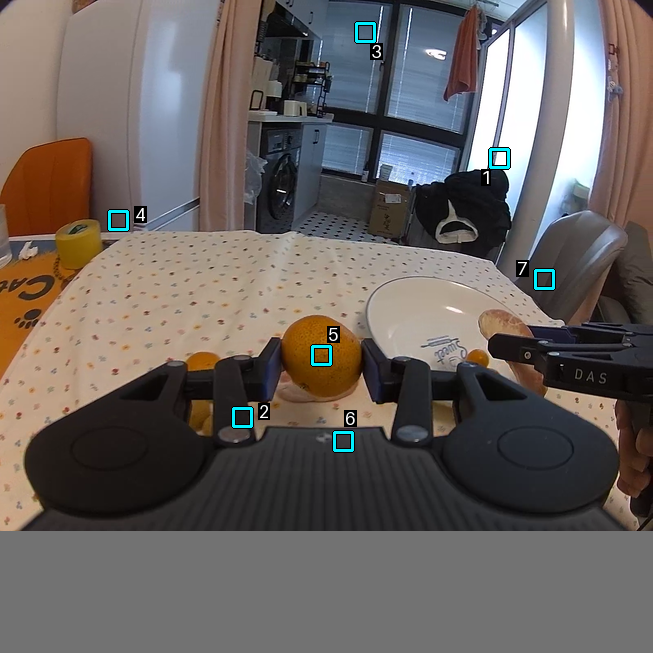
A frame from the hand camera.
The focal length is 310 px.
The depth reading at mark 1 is 156.9 cm.
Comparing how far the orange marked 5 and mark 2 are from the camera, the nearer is mark 2.
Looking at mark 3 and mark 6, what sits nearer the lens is mark 6.
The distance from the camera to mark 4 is 82.8 cm.
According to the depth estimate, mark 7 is 102.0 cm from the camera.
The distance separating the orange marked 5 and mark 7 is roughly 128.0 cm.
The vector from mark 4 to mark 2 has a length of 102.8 cm.
